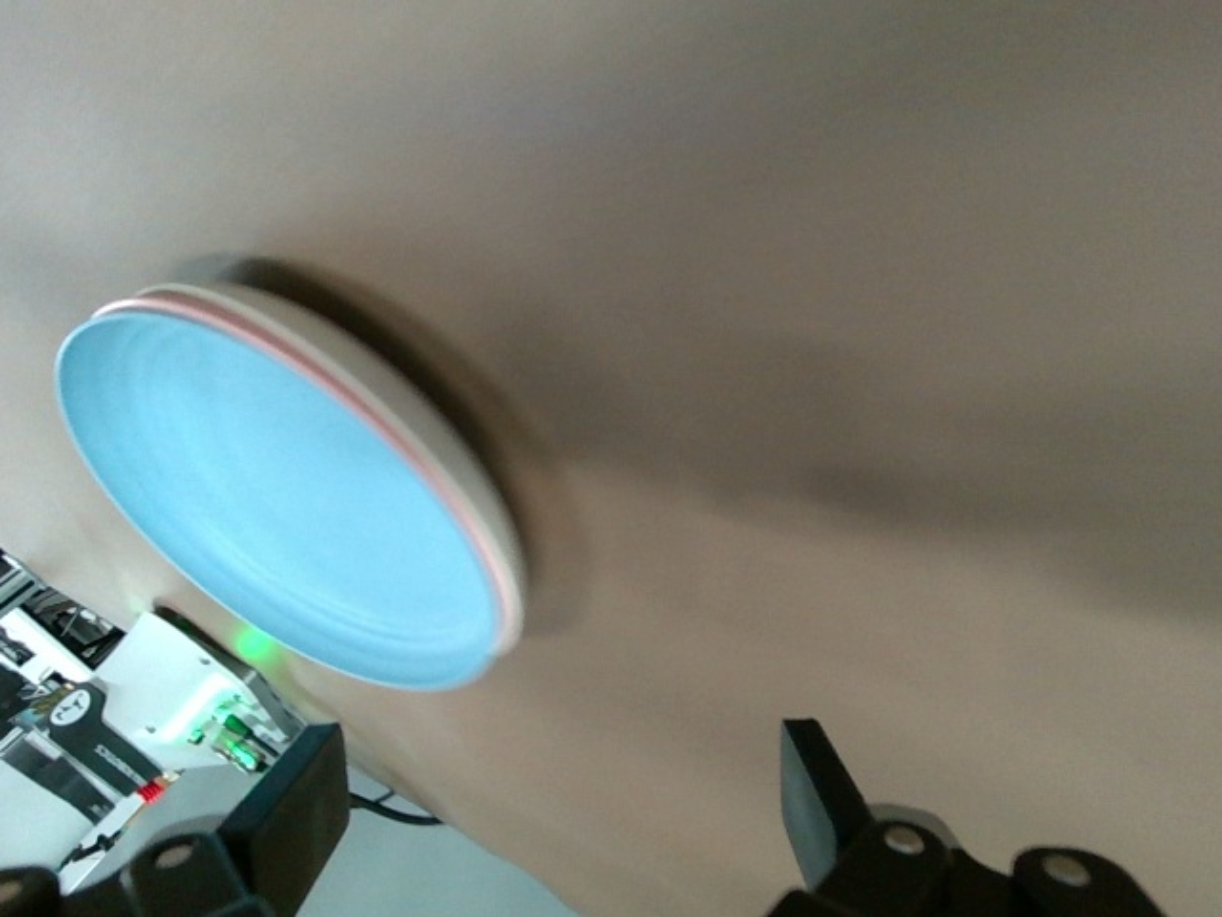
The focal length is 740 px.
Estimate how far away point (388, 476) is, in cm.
29.9
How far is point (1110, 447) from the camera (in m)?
0.151
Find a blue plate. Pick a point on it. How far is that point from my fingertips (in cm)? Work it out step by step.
Where the fingertips would meet: pixel (567, 730), depth ≈ 16.4 cm
Blue plate: pixel (252, 478), depth ≈ 35.9 cm
Forward = object depth - fingertip depth = 35.9 - 16.4 = 19.5 cm
Right of the fingertips ≈ -16.6 cm
Down from the fingertips ≈ -5.1 cm
Distance = sqrt(forward^2 + right^2 + down^2) = sqrt(19.5^2 + (-16.6)^2 + (-5.1)^2) = 26.1 cm
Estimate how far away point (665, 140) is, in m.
0.157
